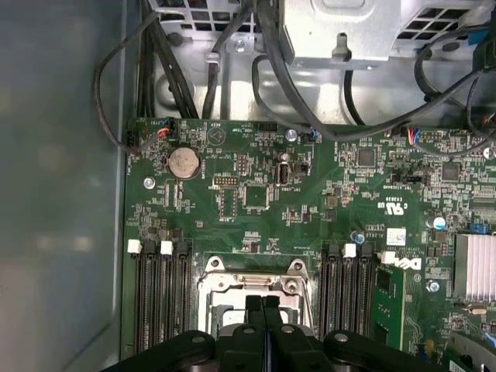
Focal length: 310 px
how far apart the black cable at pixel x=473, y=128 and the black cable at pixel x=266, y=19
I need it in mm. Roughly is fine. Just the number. 155
